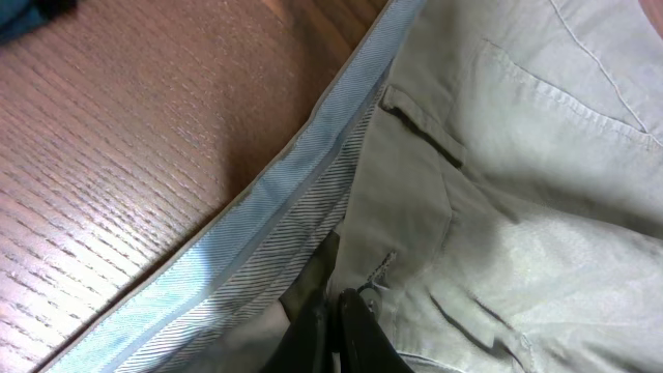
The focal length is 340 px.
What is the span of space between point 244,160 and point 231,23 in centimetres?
5.8

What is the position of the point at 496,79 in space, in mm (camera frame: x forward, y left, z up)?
(196, -95, 63)

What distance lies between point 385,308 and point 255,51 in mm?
142

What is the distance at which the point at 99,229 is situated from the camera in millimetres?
132

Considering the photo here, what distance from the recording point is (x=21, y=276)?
0.12 meters

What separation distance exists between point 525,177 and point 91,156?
0.748 ft

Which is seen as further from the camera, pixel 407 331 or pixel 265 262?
pixel 407 331

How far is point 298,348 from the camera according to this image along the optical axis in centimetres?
6.1

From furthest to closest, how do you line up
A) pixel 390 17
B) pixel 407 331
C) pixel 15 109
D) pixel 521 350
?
pixel 521 350, pixel 407 331, pixel 390 17, pixel 15 109

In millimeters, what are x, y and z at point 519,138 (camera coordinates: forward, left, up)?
(205, -113, 30)

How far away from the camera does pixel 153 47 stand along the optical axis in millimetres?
132

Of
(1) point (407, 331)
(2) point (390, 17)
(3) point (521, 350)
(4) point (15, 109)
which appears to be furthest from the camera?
(3) point (521, 350)

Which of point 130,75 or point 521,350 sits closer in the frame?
point 130,75

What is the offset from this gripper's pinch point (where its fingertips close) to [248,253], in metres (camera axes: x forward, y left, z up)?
(0.060, 0.039, 0.003)

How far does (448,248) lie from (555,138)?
10.6cm

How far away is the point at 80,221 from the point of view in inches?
5.11

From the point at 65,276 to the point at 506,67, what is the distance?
0.24 m

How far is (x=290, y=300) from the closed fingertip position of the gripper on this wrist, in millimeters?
74

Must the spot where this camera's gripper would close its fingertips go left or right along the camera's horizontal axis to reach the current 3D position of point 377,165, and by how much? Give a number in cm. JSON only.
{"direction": "right", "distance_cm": 2.3}

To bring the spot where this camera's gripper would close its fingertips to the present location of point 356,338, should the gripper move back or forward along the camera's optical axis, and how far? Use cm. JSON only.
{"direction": "back", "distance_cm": 3.1}

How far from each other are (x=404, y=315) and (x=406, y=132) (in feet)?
0.33

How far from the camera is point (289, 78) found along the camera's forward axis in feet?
0.49

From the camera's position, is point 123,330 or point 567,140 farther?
point 567,140

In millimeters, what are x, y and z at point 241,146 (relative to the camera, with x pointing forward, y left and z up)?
(147, 41, 18)

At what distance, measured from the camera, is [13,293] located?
0.12 m

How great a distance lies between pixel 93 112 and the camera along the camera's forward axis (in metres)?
0.13

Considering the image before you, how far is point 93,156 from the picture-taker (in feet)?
0.42
